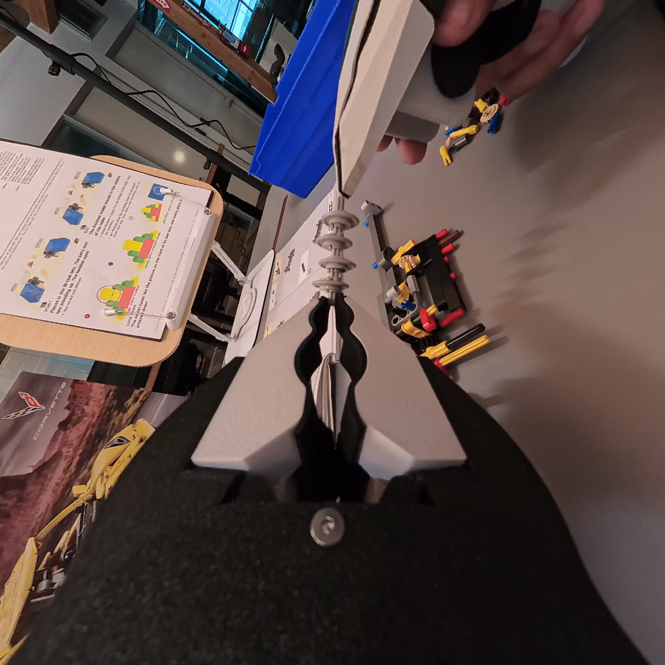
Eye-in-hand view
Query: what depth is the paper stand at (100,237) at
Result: 43.2 centimetres
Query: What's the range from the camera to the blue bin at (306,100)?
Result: 36.5 centimetres
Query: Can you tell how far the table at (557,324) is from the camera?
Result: 13.4 centimetres
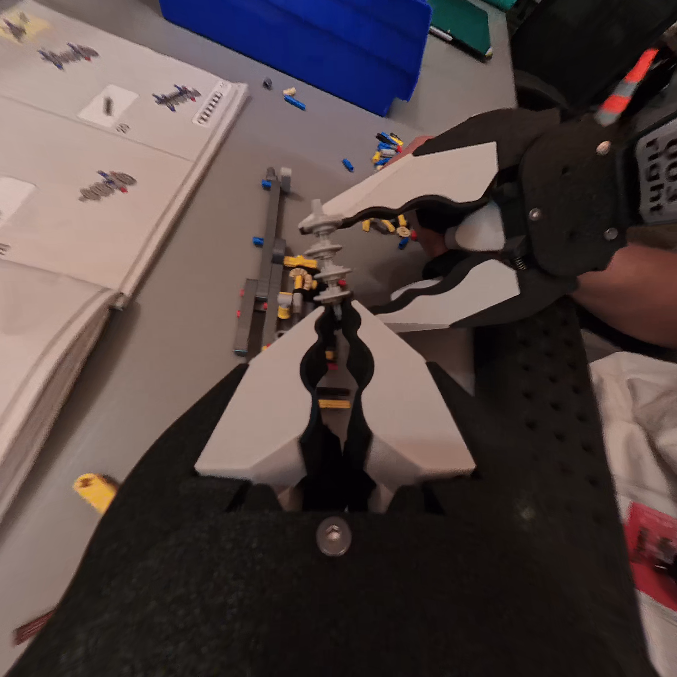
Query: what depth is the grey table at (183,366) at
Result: 16.5 centimetres
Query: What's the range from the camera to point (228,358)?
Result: 17.4 centimetres
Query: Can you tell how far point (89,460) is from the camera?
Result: 13.5 centimetres
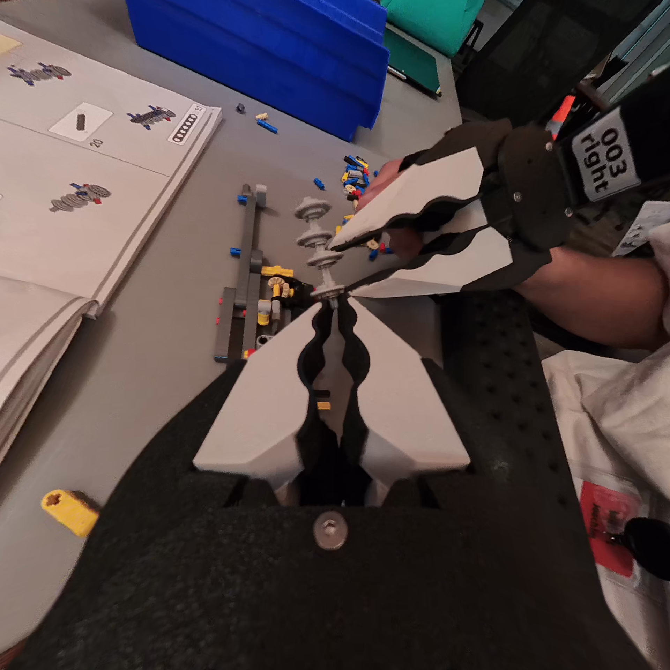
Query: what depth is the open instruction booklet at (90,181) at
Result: 20.2 centimetres
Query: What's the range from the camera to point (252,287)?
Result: 20.1 centimetres
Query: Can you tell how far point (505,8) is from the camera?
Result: 431.7 centimetres
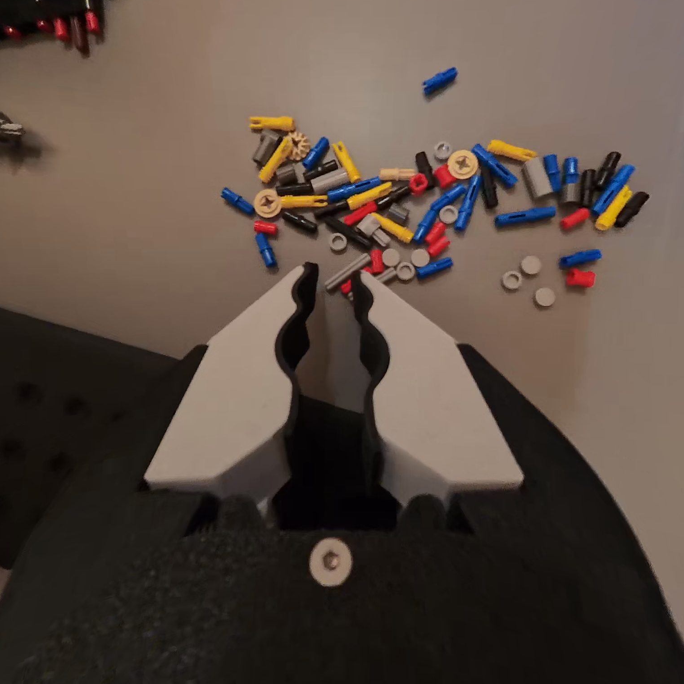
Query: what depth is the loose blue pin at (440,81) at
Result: 15.0 centimetres
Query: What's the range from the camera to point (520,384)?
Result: 16.0 centimetres
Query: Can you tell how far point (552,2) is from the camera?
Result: 15.0 centimetres
